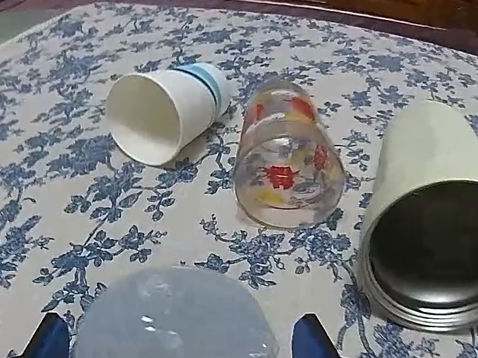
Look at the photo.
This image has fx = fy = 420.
Input: What's the white paper cup at pixel (162, 115)'s width? [cm] No need to be exact.
Output: Somewhere near 6 cm.
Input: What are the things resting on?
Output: A floral-patterned cloth
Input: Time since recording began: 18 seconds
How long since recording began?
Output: It has been 18 seconds since recording began.
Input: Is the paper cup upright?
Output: No, it is lying on its side.
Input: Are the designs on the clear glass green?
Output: No, they're mainly red.
